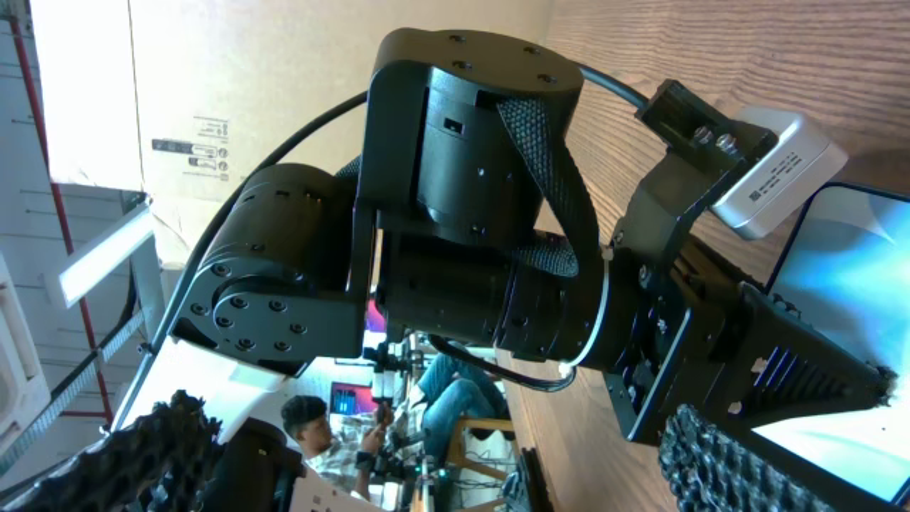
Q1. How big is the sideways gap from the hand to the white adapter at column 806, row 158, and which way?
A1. right by 4.8 in

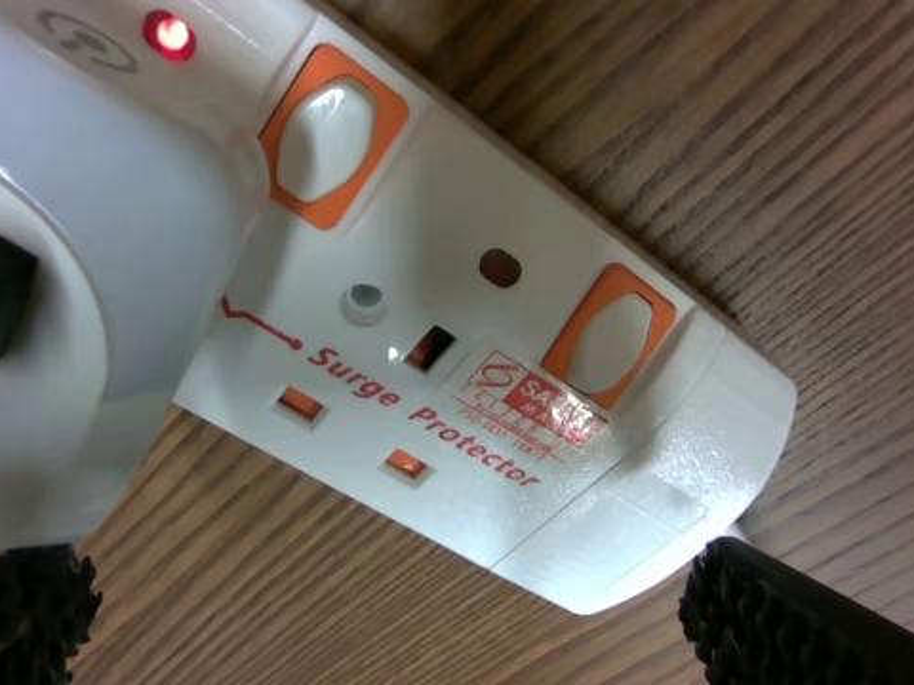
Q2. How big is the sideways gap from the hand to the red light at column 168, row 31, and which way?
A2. left by 1.2 in

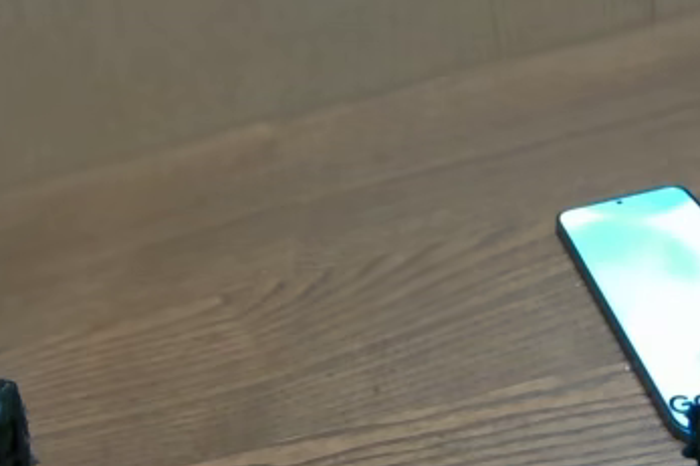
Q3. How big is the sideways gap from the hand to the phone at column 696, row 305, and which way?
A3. right by 6.3 in

